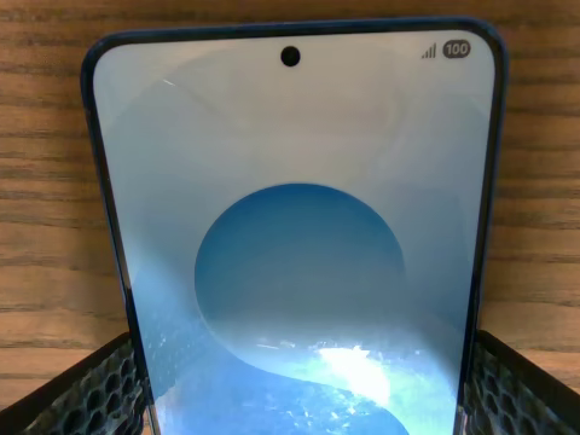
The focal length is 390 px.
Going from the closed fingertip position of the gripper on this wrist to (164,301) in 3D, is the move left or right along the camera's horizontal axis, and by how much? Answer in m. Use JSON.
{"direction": "left", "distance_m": 0.027}

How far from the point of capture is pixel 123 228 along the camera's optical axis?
3.09 inches

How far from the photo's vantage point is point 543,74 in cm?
7.5

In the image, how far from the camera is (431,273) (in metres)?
0.080

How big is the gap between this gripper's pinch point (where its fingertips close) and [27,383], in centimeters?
6.8

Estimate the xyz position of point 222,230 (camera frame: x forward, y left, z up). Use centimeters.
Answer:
(7.8, 1.3, -0.3)

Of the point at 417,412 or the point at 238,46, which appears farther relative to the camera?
the point at 417,412

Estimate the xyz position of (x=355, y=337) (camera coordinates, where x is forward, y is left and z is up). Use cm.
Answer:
(8.5, -1.4, -2.6)

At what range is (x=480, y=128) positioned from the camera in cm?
7.0

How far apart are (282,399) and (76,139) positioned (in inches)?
2.84

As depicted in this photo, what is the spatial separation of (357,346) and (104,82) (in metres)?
0.072

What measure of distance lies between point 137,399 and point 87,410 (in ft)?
0.065

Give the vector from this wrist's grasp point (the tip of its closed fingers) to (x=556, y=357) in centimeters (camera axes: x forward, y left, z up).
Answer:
(0.0, -6.6, -0.1)

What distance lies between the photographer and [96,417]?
0.250 ft

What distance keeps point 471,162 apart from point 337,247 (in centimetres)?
3.0

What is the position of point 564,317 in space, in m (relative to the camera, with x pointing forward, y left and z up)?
(0.092, -0.066, -0.024)

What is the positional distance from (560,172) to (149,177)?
0.276ft

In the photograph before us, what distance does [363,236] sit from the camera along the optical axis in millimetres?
78

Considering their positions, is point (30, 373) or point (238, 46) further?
point (30, 373)

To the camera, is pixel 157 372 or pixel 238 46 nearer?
pixel 238 46

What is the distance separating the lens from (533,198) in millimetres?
83

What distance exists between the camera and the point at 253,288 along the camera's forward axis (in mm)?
82

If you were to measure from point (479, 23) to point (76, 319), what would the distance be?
0.107 meters

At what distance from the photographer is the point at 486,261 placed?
0.083m
